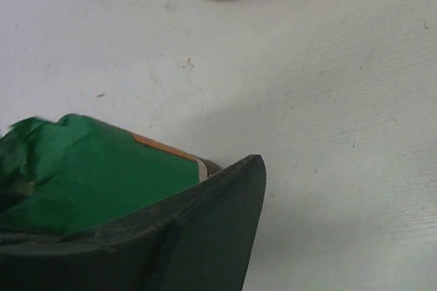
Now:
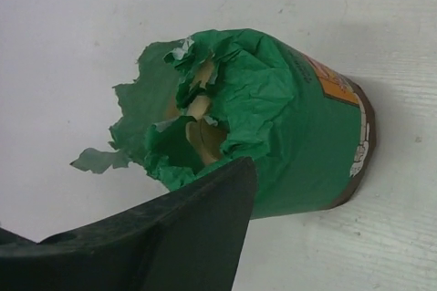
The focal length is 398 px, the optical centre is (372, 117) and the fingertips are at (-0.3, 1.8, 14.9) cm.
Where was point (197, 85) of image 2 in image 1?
[15, 168]
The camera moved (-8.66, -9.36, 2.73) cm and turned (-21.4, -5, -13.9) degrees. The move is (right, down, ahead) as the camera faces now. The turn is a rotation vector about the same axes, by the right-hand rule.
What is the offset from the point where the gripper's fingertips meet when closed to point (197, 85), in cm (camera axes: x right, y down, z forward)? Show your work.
In image 1: (15, 168)
Lens distortion: small
With the camera's turn undone = (15, 168) rotated by (21.4, 5, 13.9) degrees = (70, -64)
Parallax in y = -64 − 85 = -149 px
Pixels from centre = -64 − 117 = -181 px
Depth = (focal length × move down − pixels from centre × move ahead) / parallax = (398 × (-9.36) − (-181) × 2.73) / (-149) = (-3725.28 − (-494.13)) / (-149) = -3231.15 / (-149) = 21.7 cm
Right of the camera = (x − centre x) × depth / focal length = (197 − 372) × 21.7 / 398 = -9.5 cm
Down from the camera = (y − centre y) × depth / focal length = (85 − 117) × 21.7 / 398 = -1.7 cm
Offset = (right, down, depth) − fingertips = (-9.5, -1.7, 21.7) − (-0.3, 1.8, 14.9) = (-9.2, -3.5, 6.8) cm
If I closed now, would that point be between the fingertips? no
